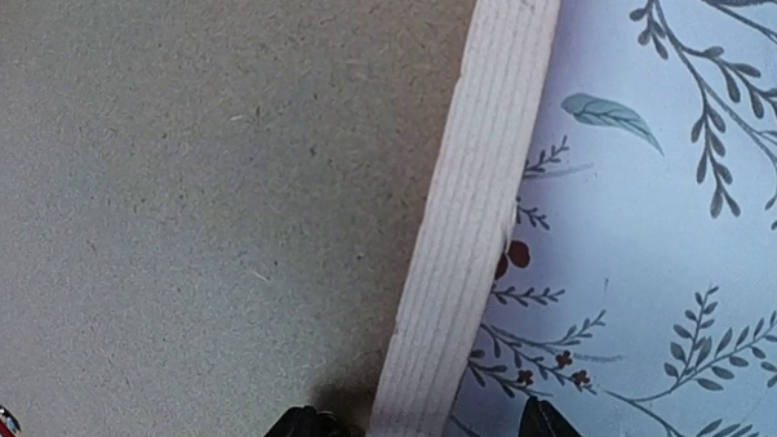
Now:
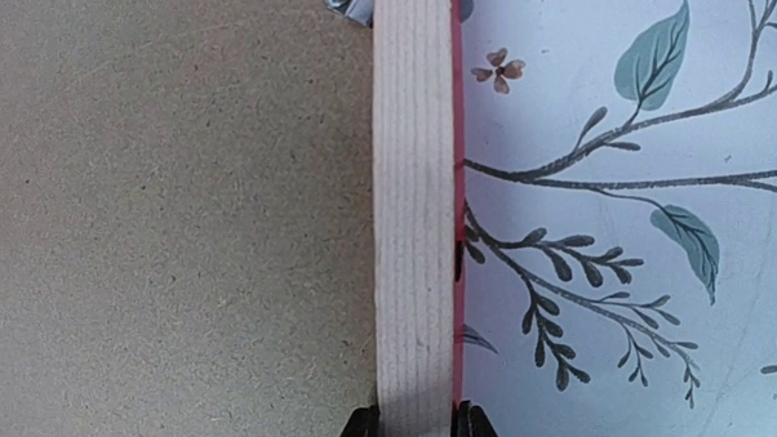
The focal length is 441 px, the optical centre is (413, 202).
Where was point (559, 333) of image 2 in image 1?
[722, 152]
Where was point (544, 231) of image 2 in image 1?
[721, 50]
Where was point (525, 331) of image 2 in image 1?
[693, 140]
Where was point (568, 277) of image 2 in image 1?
[737, 99]
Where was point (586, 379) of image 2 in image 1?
[737, 212]
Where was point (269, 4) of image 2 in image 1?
out of view
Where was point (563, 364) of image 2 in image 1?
[720, 187]
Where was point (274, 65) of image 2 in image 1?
out of view
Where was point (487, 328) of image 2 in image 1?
[658, 125]
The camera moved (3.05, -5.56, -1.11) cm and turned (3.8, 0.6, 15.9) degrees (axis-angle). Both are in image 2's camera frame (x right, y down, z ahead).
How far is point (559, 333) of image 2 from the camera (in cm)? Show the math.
Match in image 1: (722, 152)
Lens distortion: too large to triangulate
Depth ≈ 9.6 cm
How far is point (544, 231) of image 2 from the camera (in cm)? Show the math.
Match in image 1: (721, 50)
Lens distortion: too large to triangulate
Depth ≈ 9.7 cm
